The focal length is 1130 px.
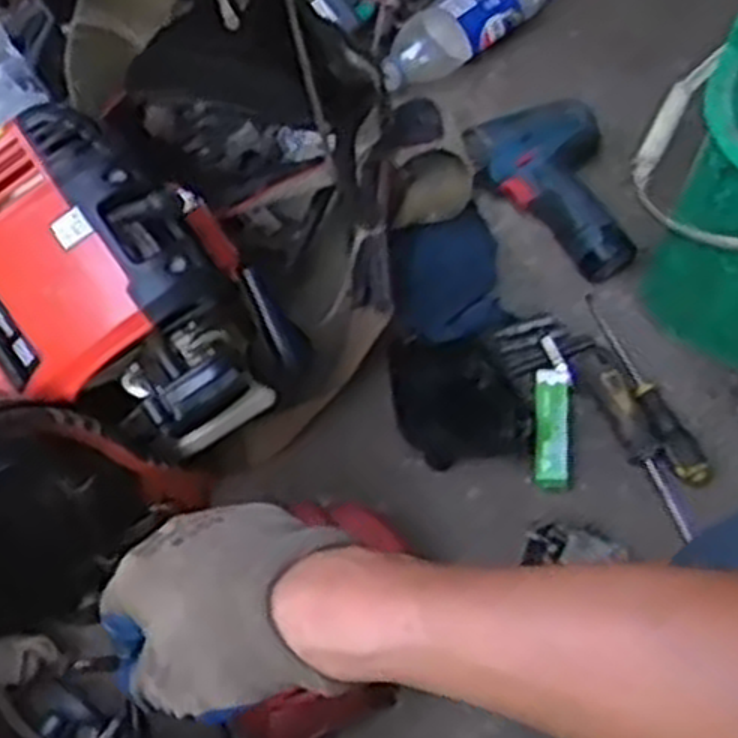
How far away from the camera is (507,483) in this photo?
3.094 ft

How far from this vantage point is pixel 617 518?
937 mm

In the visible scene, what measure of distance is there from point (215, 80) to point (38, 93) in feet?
0.543

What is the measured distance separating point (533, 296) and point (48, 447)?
0.515 m

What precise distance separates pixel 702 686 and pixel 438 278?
620mm

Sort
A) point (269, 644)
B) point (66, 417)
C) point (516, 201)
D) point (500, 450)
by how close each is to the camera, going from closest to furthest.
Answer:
point (269, 644), point (66, 417), point (500, 450), point (516, 201)

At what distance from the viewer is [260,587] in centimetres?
44.3

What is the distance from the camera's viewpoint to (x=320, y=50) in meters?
0.746

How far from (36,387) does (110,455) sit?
0.062 m

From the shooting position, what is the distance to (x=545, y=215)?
1.040 metres

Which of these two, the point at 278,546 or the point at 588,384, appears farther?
the point at 588,384

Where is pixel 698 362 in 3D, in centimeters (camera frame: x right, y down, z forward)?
(28.7, -0.6, 101.5)

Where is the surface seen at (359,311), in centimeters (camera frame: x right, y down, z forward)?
(-0.9, -4.7, 93.1)

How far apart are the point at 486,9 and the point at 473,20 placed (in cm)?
1.7

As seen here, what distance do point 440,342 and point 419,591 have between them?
54.7 centimetres

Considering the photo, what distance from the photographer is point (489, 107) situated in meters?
1.141

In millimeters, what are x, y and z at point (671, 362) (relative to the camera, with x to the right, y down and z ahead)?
(262, -6, 1007)

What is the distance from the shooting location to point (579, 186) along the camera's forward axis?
1045 millimetres

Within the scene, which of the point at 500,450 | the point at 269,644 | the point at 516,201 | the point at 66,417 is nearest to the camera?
the point at 269,644

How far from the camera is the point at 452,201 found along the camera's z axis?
929 millimetres

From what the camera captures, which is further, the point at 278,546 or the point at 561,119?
the point at 561,119

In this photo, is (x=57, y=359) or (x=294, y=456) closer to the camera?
(x=57, y=359)

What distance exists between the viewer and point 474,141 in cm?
108.2
